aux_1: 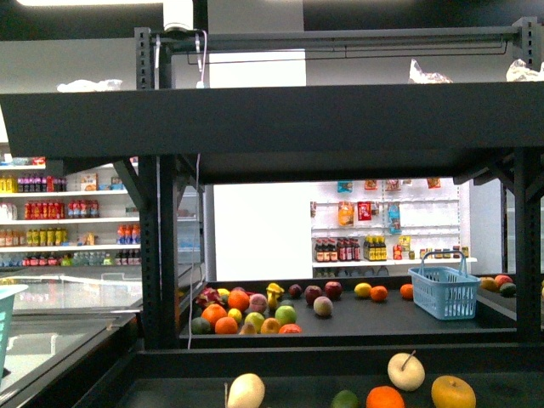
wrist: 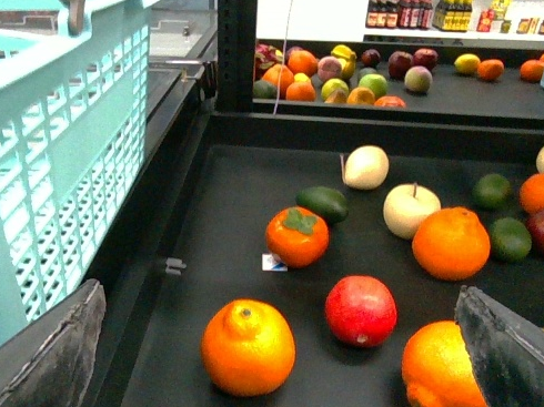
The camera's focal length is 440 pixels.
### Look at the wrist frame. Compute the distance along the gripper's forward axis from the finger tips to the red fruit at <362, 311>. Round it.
0.29 m.

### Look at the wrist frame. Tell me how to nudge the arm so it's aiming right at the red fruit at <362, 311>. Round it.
Right: 0.13 m and down: 0.28 m.

